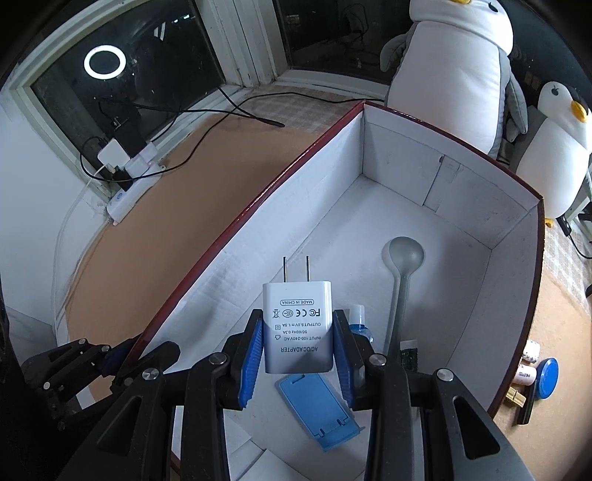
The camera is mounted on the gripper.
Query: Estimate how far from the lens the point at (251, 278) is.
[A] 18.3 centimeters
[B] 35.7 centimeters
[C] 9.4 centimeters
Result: [A] 18.3 centimeters
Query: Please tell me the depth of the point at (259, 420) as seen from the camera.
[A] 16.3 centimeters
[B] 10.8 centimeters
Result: [A] 16.3 centimeters
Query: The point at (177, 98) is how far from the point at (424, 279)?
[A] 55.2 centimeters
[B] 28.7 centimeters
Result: [A] 55.2 centimeters
